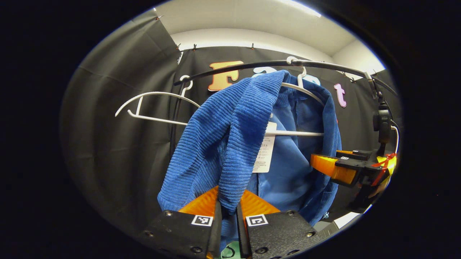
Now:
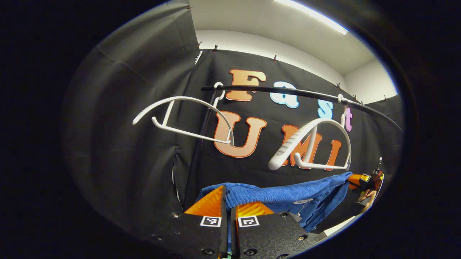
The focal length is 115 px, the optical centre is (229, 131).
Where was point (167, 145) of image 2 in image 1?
[162, 142]
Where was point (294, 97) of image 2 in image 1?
hidden
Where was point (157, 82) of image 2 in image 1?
[144, 86]
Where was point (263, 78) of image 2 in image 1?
hidden
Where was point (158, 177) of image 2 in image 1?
[158, 173]
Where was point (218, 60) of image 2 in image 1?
[198, 57]
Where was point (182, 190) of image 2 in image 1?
hidden
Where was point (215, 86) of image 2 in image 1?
[181, 79]
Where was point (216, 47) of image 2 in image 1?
[195, 46]
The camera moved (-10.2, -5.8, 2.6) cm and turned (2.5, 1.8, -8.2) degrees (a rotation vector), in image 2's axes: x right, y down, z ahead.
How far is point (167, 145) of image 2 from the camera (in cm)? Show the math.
Match in image 1: (162, 142)
Lens distortion: too large to triangulate
Depth by eye ≈ 69.4 cm
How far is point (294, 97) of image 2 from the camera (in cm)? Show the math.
Match in image 1: hidden, so can't triangulate
Depth by eye ≈ 70.5 cm
